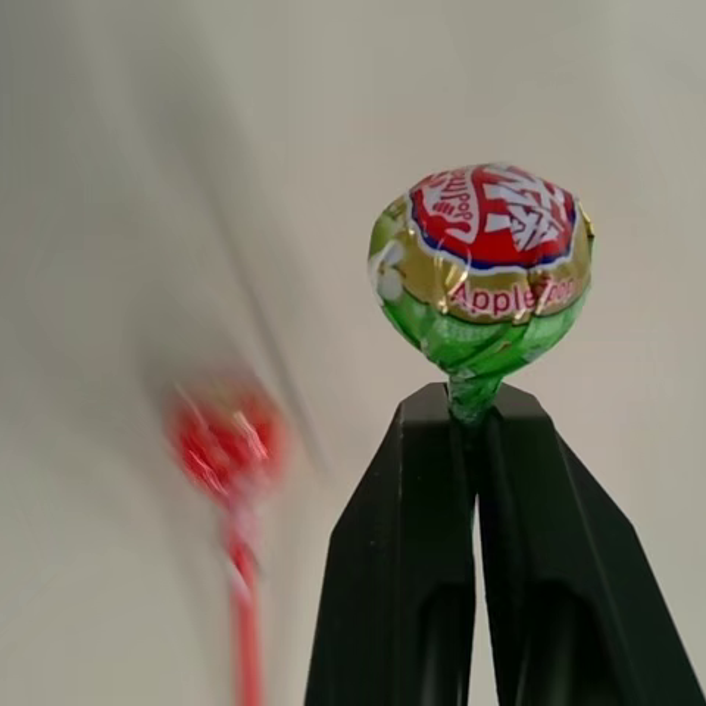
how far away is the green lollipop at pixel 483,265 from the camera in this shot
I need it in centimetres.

6.8

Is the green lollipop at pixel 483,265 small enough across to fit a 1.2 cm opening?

No

